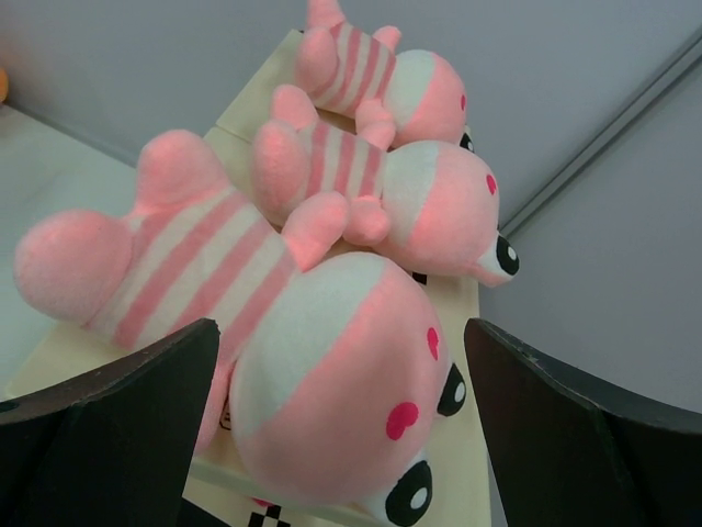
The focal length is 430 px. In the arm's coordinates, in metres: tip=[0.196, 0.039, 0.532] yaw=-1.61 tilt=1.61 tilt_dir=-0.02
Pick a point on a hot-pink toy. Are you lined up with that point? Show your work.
Hot-pink toy: pixel (337, 373)
Going straight down, the gripper lands at: (317, 353)
Gap right in the picture ≈ 0.008 m
Gap up in the picture ≈ -0.007 m
Picture right, in the arm's axes = (cos(yaw), sin(yaw)) = (cos(-1.61), sin(-1.61)) = (-0.039, -0.999)
Picture up, in the arm's axes = (-sin(yaw), cos(yaw)) = (0.999, -0.039)
Move = gap right · picture right + gap up · picture up = 0.008 · (-0.039, -0.999) + (-0.007) · (0.999, -0.039) = (-0.007, -0.008) m
Target = tip + move = (0.196, 0.039) + (-0.007, -0.008) = (0.189, 0.031) m
Distance to move = √((-0.007)² + (-0.008)²) = 0.011 m
Lined up (within 0.02 m)? 0.011 < 0.02, so yes
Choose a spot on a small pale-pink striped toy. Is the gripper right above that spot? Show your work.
Small pale-pink striped toy: pixel (408, 92)
Going straight down, the gripper lands at: (317, 353)
Gap right in the picture ≈ 0.071 m
Gap up in the picture ≈ 0.278 m
Picture right, in the arm's axes = (cos(yaw), sin(yaw)) = (cos(-1.61), sin(-1.61)) = (-0.039, -0.999)
Picture up, in the arm's axes = (-sin(yaw), cos(yaw)) = (0.999, -0.039)
Move = gap right · picture right + gap up · picture up = 0.071 · (-0.039, -0.999) + 0.278 · (0.999, -0.039) = (0.275, -0.082) m
Target = tip + move = (0.196, 0.039) + (0.275, -0.082) = (0.471, -0.043) m
Distance to move = √(0.275² + (-0.082)²) = 0.287 m
Lined up (within 0.02 m)? 0.287 ≥ 0.02, so no
